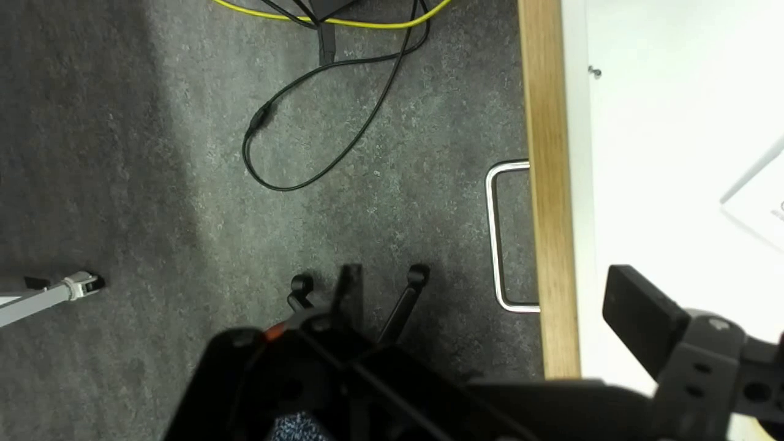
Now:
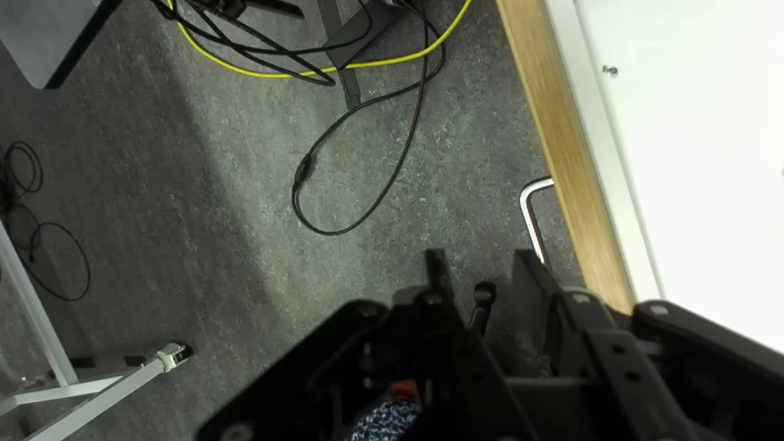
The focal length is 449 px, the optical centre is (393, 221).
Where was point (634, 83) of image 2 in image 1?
[615, 86]
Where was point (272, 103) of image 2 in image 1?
[241, 40]
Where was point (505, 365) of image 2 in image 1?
[423, 347]
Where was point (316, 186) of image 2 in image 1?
[271, 137]
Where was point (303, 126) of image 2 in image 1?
[269, 72]
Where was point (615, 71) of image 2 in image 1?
[598, 73]
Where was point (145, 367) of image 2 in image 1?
[48, 292]
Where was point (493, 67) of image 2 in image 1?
[472, 56]
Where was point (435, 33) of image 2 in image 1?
[423, 7]
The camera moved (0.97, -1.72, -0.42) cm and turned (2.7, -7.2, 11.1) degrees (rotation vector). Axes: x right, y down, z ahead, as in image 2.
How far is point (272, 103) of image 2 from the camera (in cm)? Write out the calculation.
Same point in image 1: (241, 40)
Lens distortion: small
Corrected for the turn = (241, 40) rotated by (-2.7, 7.2, -11.1) degrees = (275, 96)
Shift in y = 96 - 103 = -7 px, too small to triangulate
Depth by eye: about 120.6 cm
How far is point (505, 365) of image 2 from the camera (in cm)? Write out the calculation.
Same point in image 1: (423, 347)
Lens distortion: small
Corrected for the turn = (423, 347) rotated by (-2.7, 7.2, -11.1) degrees = (508, 359)
Shift in y = 359 - 365 = -6 px, too small to triangulate
Depth by eye: about 119.3 cm
